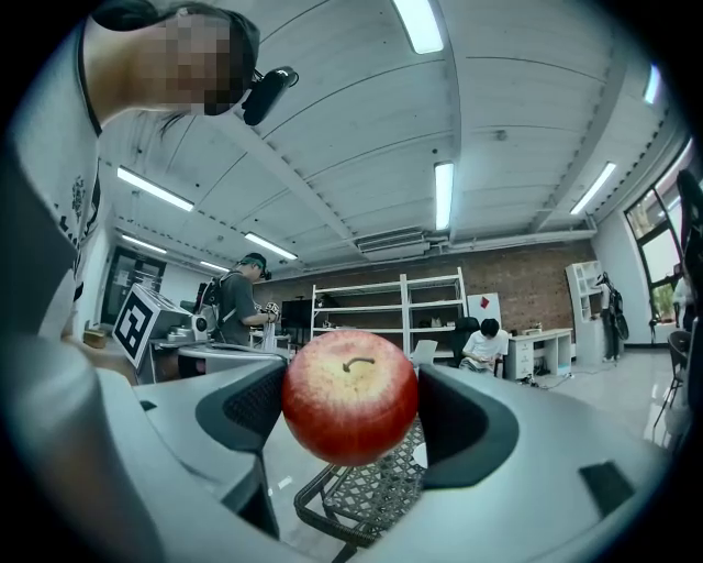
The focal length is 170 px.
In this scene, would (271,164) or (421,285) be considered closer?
(271,164)

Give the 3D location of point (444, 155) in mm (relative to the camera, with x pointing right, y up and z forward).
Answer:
(950, 1287, 1353)

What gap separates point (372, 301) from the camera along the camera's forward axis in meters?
3.227

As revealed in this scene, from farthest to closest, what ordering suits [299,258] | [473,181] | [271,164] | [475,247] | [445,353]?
[299,258], [475,247], [445,353], [473,181], [271,164]

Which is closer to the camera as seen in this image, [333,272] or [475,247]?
[475,247]

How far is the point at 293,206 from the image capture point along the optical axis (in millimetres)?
2114

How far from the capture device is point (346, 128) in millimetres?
1152

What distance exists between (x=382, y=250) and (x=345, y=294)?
118.5 cm

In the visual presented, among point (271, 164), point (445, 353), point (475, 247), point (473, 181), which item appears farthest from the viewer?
point (475, 247)

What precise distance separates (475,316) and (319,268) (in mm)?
3361

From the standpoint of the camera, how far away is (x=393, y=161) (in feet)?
4.891

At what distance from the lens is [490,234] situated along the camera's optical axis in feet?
8.781

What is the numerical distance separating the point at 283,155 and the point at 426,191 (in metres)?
1.727

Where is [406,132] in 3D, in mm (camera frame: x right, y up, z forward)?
(488, 1333, 1168)

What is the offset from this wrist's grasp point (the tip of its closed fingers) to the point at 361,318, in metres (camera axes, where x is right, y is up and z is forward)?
(0.178, -0.734, 3.107)

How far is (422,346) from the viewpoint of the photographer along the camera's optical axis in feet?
7.024

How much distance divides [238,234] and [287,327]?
228.5 centimetres

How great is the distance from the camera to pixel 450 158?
1.373m

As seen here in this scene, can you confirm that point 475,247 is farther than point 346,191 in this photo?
Yes

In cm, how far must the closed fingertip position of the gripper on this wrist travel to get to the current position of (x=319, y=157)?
188.0

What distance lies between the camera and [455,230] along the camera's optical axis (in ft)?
7.983

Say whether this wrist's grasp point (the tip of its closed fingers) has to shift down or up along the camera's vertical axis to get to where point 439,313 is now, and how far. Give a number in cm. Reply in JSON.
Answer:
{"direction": "down", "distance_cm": 56.5}

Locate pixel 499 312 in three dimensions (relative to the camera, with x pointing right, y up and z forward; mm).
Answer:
(2127, -497, 1913)

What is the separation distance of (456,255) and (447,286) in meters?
0.642

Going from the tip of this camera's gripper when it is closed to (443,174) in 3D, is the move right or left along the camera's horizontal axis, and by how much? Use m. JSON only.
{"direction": "right", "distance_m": 0.851}

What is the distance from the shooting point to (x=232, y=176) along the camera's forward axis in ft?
4.846

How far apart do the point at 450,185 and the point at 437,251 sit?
1.679m
